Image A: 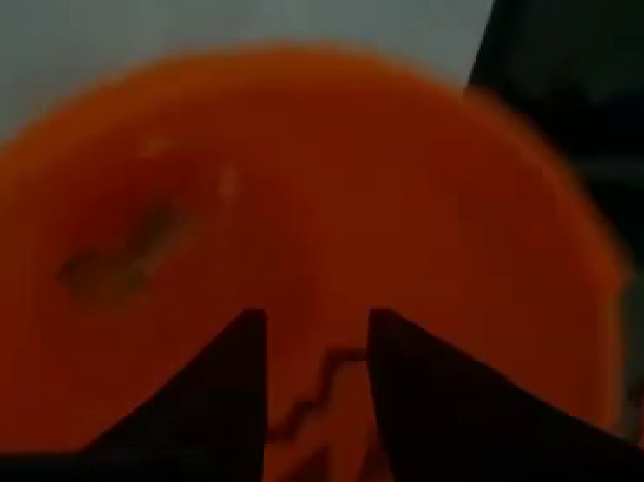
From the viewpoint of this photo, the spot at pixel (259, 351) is 8.3 centimetres away.
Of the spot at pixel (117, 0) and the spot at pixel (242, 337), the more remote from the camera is the spot at pixel (117, 0).
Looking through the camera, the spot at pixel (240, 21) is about 18.5 centimetres away.
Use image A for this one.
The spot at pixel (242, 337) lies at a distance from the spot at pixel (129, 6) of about 13.0 centimetres.
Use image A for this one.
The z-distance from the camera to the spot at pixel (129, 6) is 16.9 centimetres.
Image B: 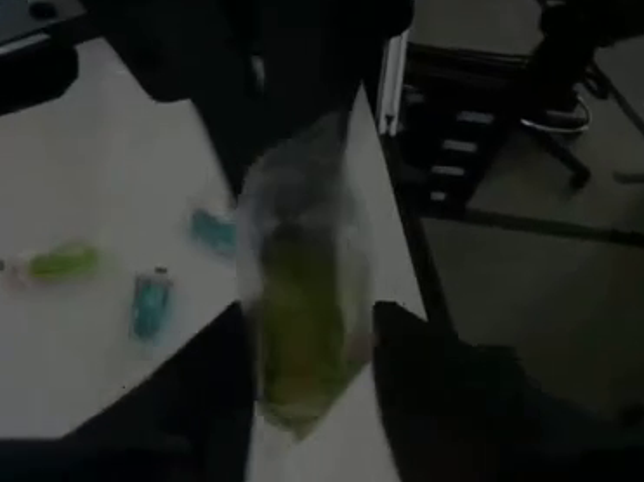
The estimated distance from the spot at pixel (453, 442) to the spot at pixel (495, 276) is 184.6 centimetres.
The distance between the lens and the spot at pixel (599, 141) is 263.2 centimetres.
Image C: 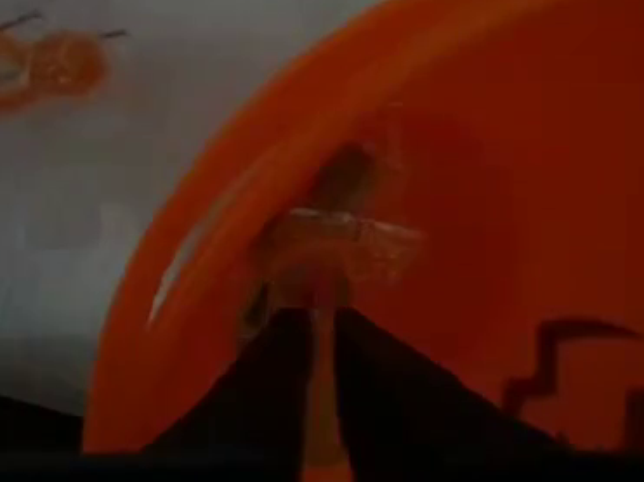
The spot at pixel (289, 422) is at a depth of 6.4 centimetres.
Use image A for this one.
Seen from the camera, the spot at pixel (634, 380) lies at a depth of 167.4 centimetres.
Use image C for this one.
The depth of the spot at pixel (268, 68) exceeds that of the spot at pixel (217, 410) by 9.5 centimetres.
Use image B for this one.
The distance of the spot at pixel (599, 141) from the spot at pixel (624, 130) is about 21.5 centimetres.
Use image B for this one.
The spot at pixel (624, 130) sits 275.1 centimetres from the camera.
